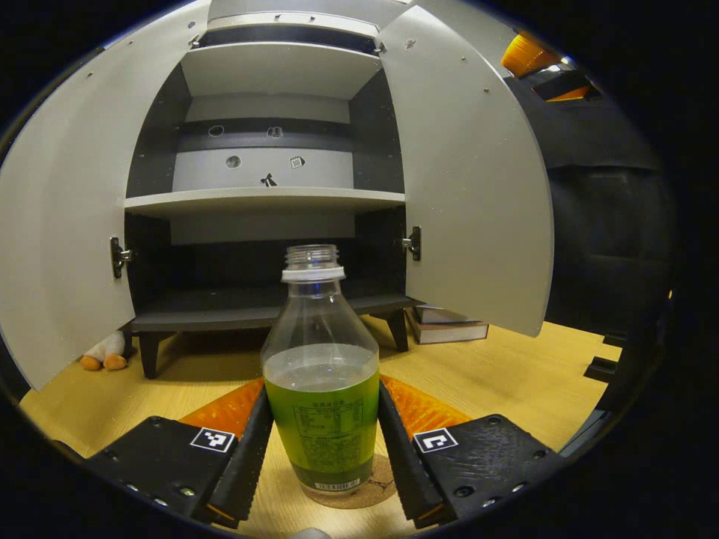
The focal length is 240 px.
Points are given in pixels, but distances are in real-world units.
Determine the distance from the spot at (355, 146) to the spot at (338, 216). That's roughly 23.8 cm.
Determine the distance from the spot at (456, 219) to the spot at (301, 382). That's roughly 29.7 cm.
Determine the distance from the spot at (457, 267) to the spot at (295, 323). That's roughly 26.6 cm.
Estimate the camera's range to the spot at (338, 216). About 62.4 cm from the camera.
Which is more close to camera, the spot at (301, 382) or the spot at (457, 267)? The spot at (301, 382) sits closer.
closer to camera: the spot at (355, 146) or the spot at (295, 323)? It looks like the spot at (295, 323) is nearer.
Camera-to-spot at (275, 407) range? Roughly 9.5 cm.
